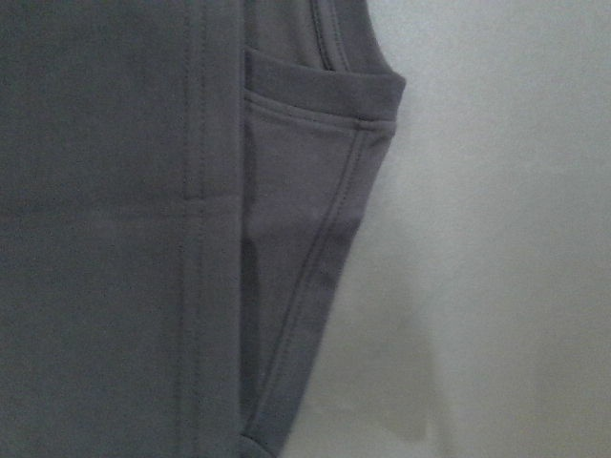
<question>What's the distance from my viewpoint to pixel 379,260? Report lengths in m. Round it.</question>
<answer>0.17 meters from the camera.</answer>
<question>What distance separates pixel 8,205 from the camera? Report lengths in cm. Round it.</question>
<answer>Estimated at 16 centimeters.</answer>
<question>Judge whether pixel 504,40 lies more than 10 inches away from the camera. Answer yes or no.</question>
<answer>No</answer>
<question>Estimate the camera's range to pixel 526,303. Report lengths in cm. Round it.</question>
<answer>18 centimeters from the camera.</answer>
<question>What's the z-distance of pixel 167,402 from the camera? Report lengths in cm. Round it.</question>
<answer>Estimated at 16 centimeters.</answer>
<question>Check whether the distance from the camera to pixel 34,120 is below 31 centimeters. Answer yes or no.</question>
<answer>Yes</answer>
